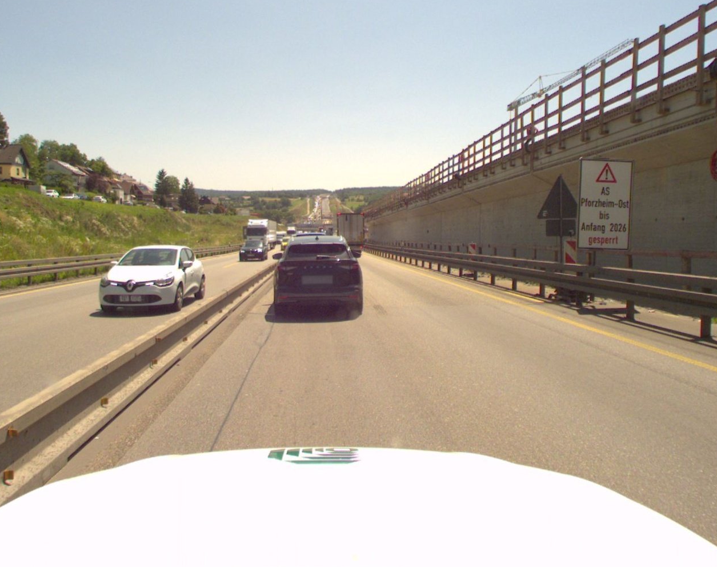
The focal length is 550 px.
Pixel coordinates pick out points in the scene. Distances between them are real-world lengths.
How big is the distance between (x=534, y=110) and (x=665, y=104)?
7.64m

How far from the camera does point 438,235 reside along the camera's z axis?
43190mm

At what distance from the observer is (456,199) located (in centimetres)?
3413

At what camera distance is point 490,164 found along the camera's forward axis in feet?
86.0

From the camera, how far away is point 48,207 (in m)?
48.0

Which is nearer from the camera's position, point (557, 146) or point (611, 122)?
point (611, 122)

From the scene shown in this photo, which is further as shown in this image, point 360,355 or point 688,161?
point 688,161

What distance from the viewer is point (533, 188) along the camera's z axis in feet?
78.1

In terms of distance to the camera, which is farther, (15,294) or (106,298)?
(15,294)

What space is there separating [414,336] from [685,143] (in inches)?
371

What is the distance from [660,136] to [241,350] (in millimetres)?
11719

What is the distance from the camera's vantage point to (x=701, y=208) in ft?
46.7

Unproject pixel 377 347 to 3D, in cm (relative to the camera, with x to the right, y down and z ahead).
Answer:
(23, 87, 787)

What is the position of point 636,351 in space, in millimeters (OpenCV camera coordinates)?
(3605, 845, 7762)

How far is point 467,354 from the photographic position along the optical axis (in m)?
7.58

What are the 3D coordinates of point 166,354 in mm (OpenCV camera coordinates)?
(-2367, 848, 6668)

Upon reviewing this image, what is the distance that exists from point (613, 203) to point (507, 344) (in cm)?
628

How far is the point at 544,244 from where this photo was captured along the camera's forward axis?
19.7 m

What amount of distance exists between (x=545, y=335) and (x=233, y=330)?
5.03 m

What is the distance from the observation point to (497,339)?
8539 mm

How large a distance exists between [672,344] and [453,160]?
26340mm

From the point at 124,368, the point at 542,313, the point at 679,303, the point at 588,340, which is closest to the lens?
the point at 124,368

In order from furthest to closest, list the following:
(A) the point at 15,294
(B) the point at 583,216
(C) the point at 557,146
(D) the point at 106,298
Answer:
(C) the point at 557,146, (A) the point at 15,294, (D) the point at 106,298, (B) the point at 583,216
